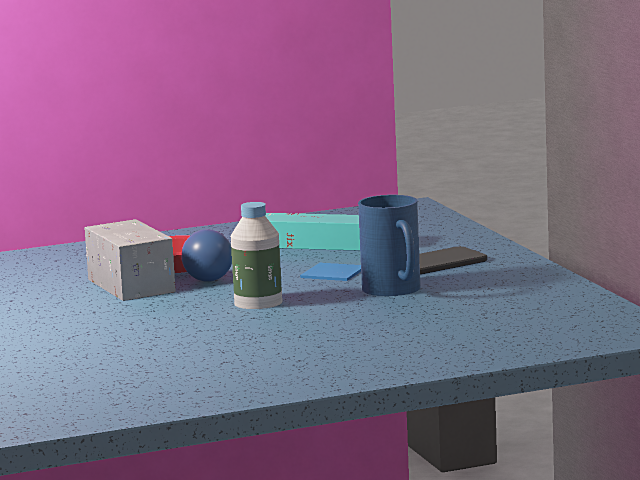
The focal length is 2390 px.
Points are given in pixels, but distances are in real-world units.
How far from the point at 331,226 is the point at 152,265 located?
0.978 feet

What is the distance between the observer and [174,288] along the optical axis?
9.909 ft

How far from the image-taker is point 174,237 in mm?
3204

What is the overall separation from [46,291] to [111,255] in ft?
0.365

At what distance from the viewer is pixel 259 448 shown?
3.633 meters

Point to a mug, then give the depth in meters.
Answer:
(389, 245), 2.943 meters

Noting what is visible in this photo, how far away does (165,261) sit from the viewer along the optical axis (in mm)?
3007

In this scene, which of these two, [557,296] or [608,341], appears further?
[557,296]

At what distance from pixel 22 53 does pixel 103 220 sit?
275 mm

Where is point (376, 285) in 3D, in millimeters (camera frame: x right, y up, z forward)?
(70, -56, 2960)

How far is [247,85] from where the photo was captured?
3.502 metres

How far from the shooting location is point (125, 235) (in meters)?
3.028

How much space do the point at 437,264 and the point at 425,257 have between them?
41 mm

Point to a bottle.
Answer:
(256, 260)

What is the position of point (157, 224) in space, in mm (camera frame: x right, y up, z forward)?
(-238, 23, 3500)

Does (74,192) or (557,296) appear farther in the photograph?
(74,192)

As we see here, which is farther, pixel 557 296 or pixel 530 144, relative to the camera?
pixel 530 144

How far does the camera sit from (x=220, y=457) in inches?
142.30

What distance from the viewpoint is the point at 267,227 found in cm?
292.0
